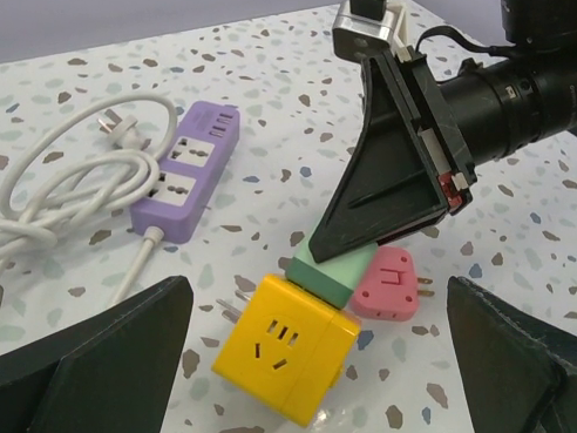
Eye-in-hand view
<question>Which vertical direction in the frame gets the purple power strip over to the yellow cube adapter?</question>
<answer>Down</answer>
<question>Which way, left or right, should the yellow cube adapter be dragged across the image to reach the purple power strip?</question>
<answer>Left</answer>
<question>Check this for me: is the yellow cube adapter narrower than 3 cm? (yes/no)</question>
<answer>No</answer>
